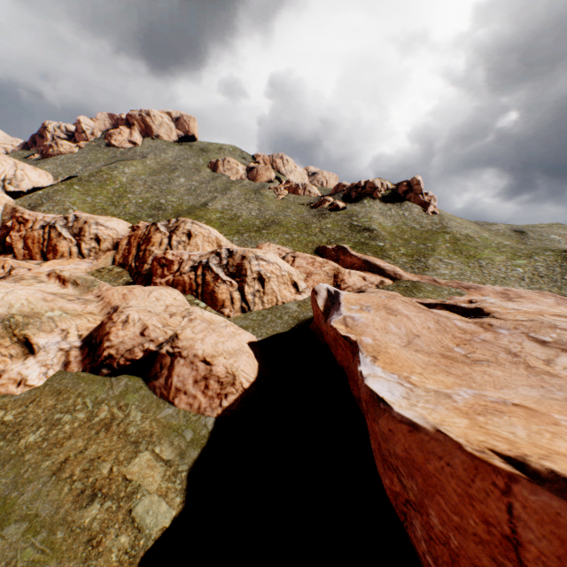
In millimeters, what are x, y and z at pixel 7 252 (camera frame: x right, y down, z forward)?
(-43470, -4954, 44656)

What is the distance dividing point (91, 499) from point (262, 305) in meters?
21.6

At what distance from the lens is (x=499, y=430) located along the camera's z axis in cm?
840

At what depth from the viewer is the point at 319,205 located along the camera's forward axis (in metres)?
77.4

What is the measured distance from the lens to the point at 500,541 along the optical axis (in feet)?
21.5

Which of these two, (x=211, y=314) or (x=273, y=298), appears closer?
(x=211, y=314)

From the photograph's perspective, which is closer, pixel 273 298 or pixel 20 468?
pixel 20 468

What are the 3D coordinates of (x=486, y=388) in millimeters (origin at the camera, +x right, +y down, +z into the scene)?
(8606, 4444, 12000)

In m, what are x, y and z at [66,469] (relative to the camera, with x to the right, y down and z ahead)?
(-11.71, 10.08, 15.32)

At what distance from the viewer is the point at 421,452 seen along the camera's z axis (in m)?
8.28

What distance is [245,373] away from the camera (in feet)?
66.2

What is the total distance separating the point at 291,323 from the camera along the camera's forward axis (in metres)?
29.4

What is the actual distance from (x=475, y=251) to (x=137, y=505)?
55998mm

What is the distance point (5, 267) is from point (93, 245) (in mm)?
10804

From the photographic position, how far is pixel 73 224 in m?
46.0

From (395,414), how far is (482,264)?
145 feet

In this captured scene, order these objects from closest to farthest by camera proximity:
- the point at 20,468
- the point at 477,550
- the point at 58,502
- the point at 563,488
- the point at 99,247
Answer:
the point at 563,488
the point at 477,550
the point at 58,502
the point at 20,468
the point at 99,247

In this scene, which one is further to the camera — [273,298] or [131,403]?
[273,298]

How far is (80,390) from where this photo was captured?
66.4 feet

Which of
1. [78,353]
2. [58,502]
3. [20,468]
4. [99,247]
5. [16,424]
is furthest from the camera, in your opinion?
[99,247]

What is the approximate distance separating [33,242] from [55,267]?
12285 millimetres

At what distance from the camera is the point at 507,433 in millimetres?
8188

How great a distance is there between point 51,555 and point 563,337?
27.4 meters
